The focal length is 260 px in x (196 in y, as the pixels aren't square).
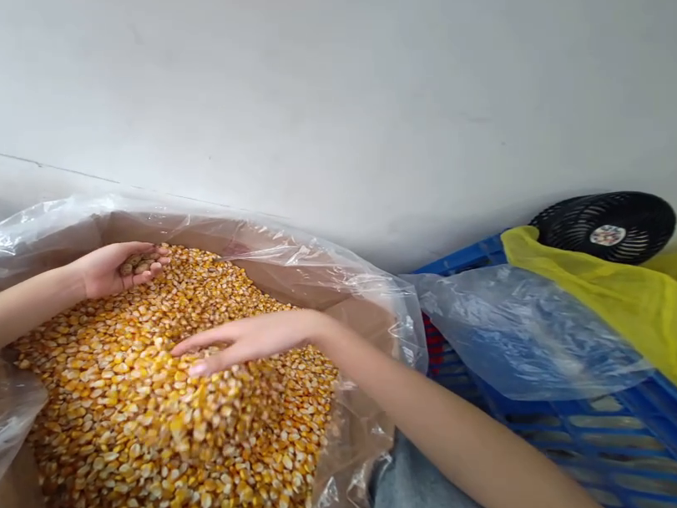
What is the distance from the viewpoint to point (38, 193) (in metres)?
0.245

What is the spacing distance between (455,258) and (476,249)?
0.110 feet

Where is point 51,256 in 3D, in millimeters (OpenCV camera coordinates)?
(-267, -1, 173)

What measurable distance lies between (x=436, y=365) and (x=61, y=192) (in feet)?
2.199

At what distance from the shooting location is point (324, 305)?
49.0 centimetres

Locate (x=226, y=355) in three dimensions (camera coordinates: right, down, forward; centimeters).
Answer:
(-8.2, 10.8, 18.9)

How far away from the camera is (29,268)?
153 mm

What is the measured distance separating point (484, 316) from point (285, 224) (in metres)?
0.307

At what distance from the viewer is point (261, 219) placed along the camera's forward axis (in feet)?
1.252

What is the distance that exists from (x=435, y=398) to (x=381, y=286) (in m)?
0.210

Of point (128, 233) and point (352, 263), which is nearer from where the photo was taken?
point (128, 233)

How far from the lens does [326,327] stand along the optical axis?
0.223 m

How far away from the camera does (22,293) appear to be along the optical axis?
12.6cm

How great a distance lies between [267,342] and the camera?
20.1cm

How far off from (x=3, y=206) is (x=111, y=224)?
0.705ft

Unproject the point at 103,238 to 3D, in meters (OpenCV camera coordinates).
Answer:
(-0.275, -0.030, 0.245)

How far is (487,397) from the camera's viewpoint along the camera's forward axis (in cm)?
45.0

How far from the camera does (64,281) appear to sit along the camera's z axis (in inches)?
6.18

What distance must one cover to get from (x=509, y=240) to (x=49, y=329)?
0.560m
